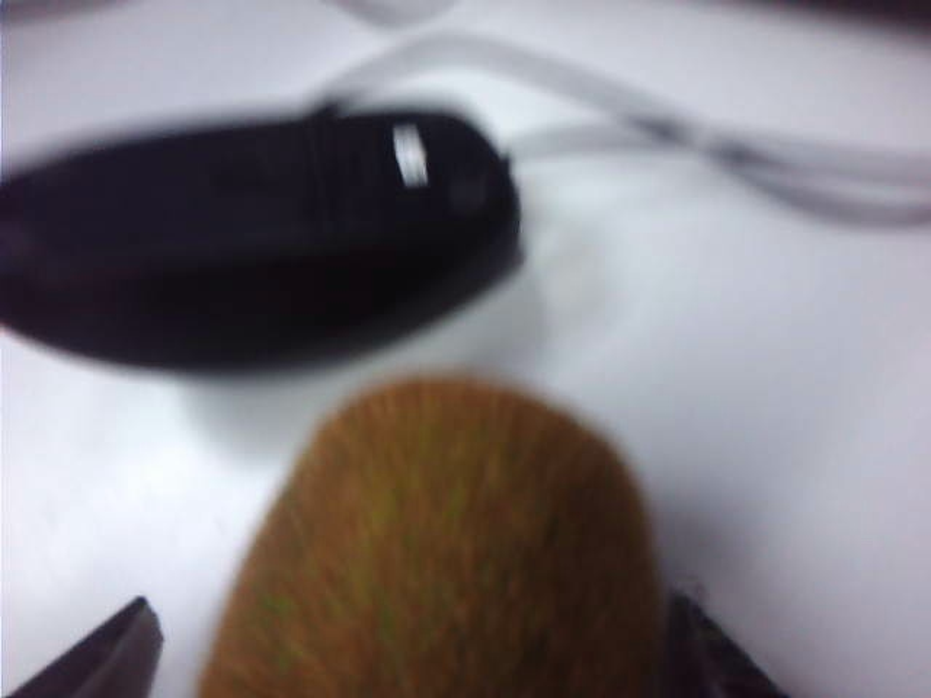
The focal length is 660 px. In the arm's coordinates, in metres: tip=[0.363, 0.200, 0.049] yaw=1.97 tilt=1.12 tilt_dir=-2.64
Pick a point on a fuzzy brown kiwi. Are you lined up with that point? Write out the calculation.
Fuzzy brown kiwi: at (451, 548)
Where the gripper would land if lowered vertically: (412, 604)
Offset right in the picture ≈ 0.013 m
Offset up in the picture ≈ 0.000 m
Picture right, in the arm's axes = (cos(yaw), sin(yaw)) = (cos(1.97), sin(1.97)) = (-0.389, 0.921)
Picture up, in the arm's axes = (-sin(yaw), cos(yaw)) = (-0.921, -0.389)
Move = offset right × picture right + offset up × picture up = 0.013 × (-0.389, 0.921) + 0.000 × (-0.921, -0.389) = (-0.005, 0.012) m
Goal = tip + move = (0.363, 0.200) + (-0.005, 0.012) = (0.358, 0.212) m
Length of the move = √((-0.005)² + 0.012²) = 0.013 m
Lined up (within 0.02 m)? 0.013 < 0.02, so yes
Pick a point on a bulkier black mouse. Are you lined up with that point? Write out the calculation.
Bulkier black mouse: at (312, 236)
Where the gripper would land if lowered vertically: (412, 604)
Offset right in the picture ≈ -0.019 m
Offset up in the picture ≈ 0.061 m
Picture right, in the arm's axes = (cos(yaw), sin(yaw)) = (cos(1.97), sin(1.97)) = (-0.389, 0.921)
Picture up, in the arm's axes = (-sin(yaw), cos(yaw)) = (-0.921, -0.389)
Move = offset right × picture right + offset up × picture up = -0.019 × (-0.389, 0.921) + 0.061 × (-0.921, -0.389) = (-0.049, -0.041) m
Goal = tip + move = (0.363, 0.200) + (-0.049, -0.041) = (0.314, 0.159) m
Length of the move = √((-0.049)² + (-0.041)²) = 0.064 m
Lined up (within 0.02 m)? 0.064 ≥ 0.02, so no
